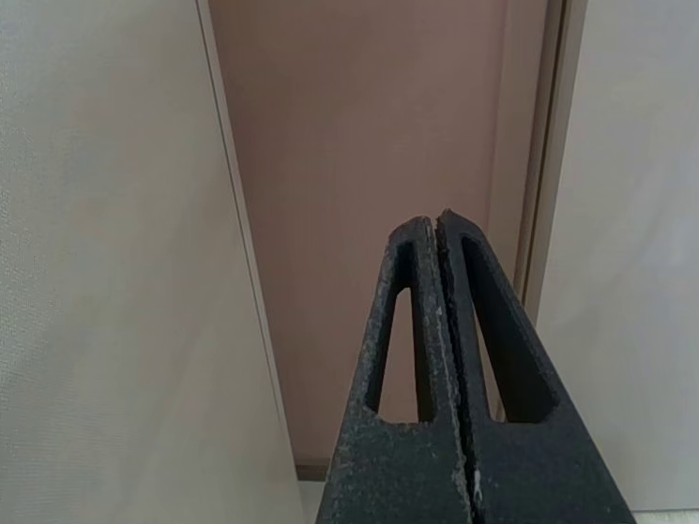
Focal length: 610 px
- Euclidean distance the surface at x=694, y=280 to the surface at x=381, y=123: 37.1 cm
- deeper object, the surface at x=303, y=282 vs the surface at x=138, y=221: The surface at x=303, y=282
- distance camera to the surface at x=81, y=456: 31.1 cm
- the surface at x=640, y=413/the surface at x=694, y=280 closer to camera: The surface at x=694, y=280
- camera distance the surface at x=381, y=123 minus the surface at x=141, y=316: 24.6 cm
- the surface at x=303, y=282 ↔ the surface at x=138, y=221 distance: 39.3 cm
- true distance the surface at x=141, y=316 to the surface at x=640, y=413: 63.8 cm
